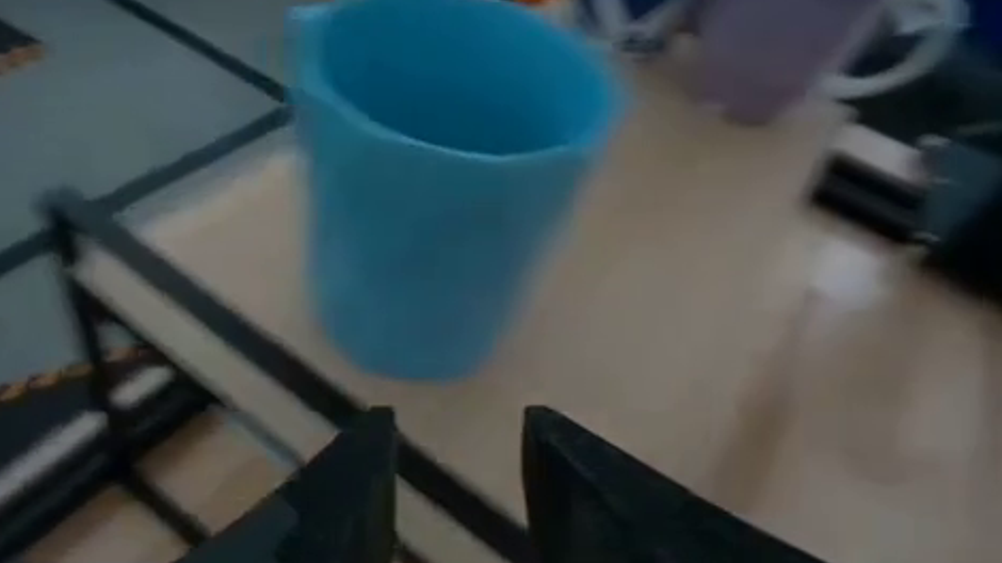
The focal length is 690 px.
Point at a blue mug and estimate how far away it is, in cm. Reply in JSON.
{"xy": [457, 101], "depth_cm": 22.6}
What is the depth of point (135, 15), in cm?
230.4
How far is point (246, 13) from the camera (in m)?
2.427
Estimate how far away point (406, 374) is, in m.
0.224
